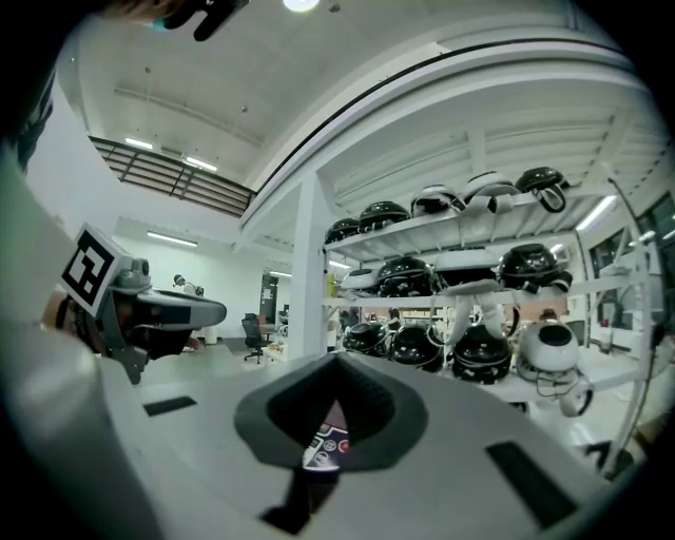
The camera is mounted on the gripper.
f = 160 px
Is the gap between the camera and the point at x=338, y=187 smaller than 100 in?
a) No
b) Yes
b
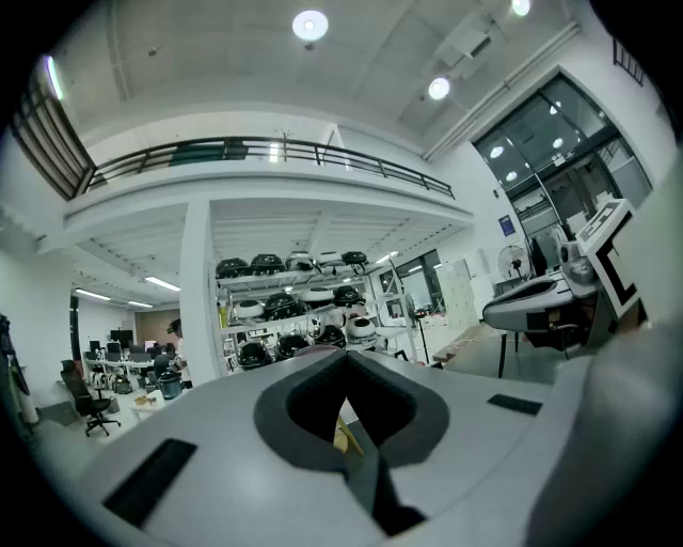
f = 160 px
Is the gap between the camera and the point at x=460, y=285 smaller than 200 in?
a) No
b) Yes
b
